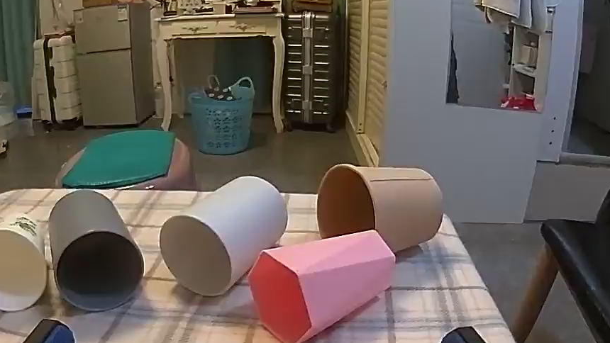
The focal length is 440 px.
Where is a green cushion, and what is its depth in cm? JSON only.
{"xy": [119, 159], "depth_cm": 78.1}
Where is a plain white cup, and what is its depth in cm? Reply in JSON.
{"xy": [5, 265], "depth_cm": 30.2}
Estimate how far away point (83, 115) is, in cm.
275.4
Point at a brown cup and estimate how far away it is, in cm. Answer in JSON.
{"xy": [391, 200], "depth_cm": 33.9}
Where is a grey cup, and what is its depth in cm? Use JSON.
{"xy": [96, 259], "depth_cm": 34.5}
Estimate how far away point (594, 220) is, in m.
1.449
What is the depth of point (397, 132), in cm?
138.9
